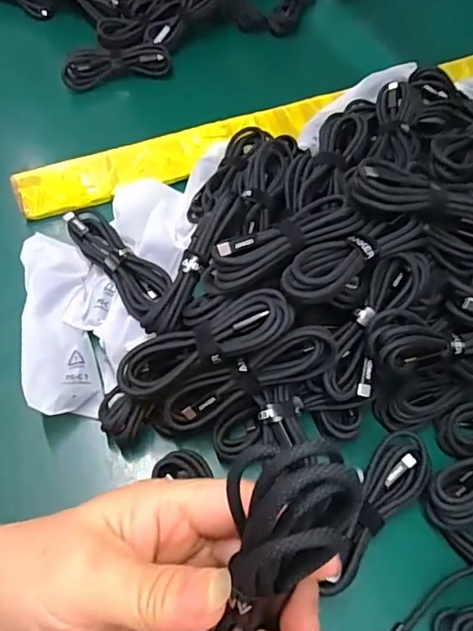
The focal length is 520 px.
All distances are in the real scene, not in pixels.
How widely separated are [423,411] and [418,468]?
1.64 inches

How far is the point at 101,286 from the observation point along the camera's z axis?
1.271ft

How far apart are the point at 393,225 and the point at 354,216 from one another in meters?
0.025

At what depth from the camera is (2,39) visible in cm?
59.5

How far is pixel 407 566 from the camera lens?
317 mm

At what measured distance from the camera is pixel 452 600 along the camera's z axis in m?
0.299

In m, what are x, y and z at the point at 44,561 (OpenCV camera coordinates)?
(-0.066, 0.085, 0.179)

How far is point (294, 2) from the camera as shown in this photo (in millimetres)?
604

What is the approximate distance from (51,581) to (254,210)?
0.903 ft

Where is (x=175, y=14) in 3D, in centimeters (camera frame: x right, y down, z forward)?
(-6.8, -33.2, 57.5)

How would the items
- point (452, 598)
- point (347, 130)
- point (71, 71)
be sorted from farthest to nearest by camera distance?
1. point (71, 71)
2. point (347, 130)
3. point (452, 598)

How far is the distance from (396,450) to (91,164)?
338mm

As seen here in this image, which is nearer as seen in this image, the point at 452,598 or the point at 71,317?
the point at 452,598

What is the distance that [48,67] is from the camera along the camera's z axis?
55.7 cm

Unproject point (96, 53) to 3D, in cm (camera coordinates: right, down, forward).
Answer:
(-14.6, -27.4, 54.5)

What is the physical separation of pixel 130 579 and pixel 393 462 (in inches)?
8.17

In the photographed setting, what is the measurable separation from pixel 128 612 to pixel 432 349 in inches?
8.90

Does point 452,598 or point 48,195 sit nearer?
point 452,598

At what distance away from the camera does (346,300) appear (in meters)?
0.327

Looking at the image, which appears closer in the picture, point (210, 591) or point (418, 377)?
point (210, 591)

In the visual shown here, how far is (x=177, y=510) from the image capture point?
0.191 metres

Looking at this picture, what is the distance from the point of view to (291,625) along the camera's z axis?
16.4 centimetres

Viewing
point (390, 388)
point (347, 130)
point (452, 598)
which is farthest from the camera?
point (347, 130)
